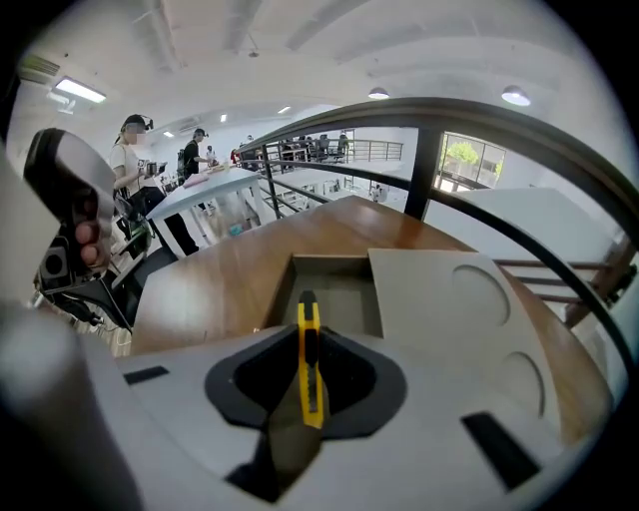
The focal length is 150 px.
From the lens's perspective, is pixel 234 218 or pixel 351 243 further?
pixel 234 218

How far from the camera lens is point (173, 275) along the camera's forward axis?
251mm

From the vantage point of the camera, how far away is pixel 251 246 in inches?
11.84

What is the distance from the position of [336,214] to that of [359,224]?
0.234 feet

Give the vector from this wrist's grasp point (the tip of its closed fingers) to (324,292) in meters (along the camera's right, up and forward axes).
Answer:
(0.022, 0.005, 0.089)

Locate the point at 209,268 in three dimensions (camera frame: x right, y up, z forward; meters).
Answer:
(-0.201, -0.024, 0.258)

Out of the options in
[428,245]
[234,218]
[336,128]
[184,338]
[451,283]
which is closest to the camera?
[451,283]

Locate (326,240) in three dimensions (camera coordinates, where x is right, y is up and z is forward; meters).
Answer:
(0.026, 0.032, 0.292)

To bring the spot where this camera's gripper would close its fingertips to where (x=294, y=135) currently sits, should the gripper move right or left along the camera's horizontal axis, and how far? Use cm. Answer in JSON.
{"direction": "left", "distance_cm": 10.6}

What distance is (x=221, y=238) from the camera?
2.09 meters

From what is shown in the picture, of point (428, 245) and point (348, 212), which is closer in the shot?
point (428, 245)

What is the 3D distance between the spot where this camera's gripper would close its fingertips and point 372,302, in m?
0.11

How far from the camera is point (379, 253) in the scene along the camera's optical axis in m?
0.17

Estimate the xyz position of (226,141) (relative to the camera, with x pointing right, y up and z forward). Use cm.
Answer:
(-283.3, 373.7, 379.3)

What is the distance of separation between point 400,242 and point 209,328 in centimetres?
34.7

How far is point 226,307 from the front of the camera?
193 millimetres

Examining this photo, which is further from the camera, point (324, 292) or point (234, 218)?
point (234, 218)

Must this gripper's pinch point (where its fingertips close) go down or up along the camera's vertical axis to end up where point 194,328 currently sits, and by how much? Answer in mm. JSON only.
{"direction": "down", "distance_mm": 48}

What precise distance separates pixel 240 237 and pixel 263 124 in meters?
5.87

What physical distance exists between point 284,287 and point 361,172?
1.753ft

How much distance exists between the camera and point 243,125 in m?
3.72

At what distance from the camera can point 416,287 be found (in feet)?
0.42

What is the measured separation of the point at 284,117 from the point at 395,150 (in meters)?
4.54

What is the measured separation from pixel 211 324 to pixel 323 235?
0.818 ft

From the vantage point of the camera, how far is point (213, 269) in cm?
25.5

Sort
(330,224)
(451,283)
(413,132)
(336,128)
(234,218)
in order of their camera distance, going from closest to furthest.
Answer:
1. (451,283)
2. (330,224)
3. (336,128)
4. (234,218)
5. (413,132)

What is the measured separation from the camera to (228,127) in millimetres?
3566
